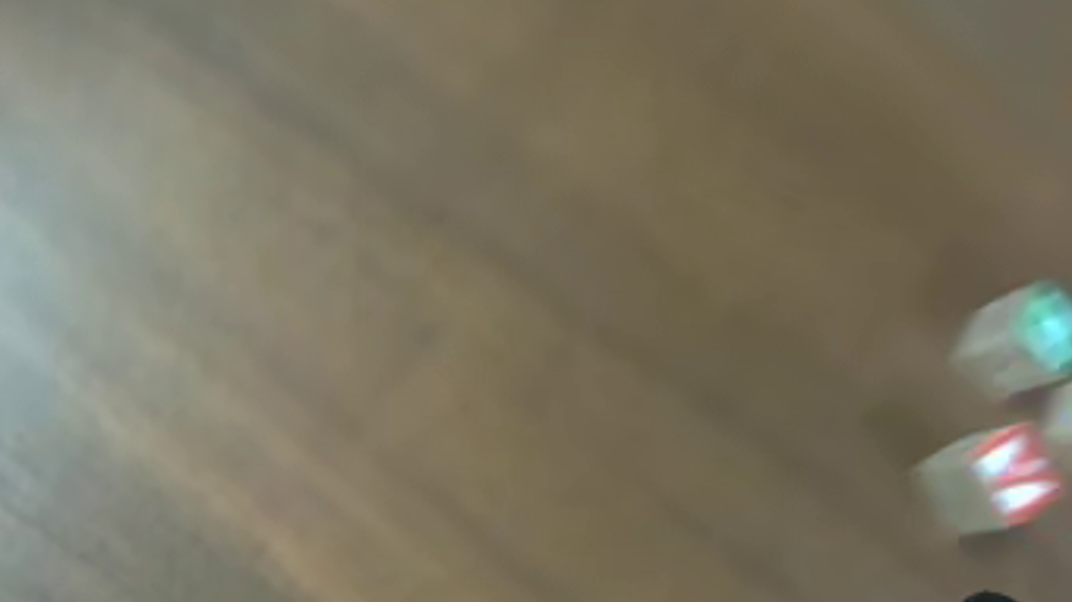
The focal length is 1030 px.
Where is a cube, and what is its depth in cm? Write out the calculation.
Position in the image: (991, 477)
Edge pixels: (934, 511), (1044, 456)
Span in pixels = sqrt((1044 - 934)**2 + (511 - 456)**2) = 123 px
Actual span ~ 4.4 cm
Depth = focal length * actual span / span in pixels = 1030 * 4.4 / 123 = 36.8 cm
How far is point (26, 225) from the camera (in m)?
0.31
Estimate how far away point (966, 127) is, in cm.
47.5
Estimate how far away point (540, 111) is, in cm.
39.5
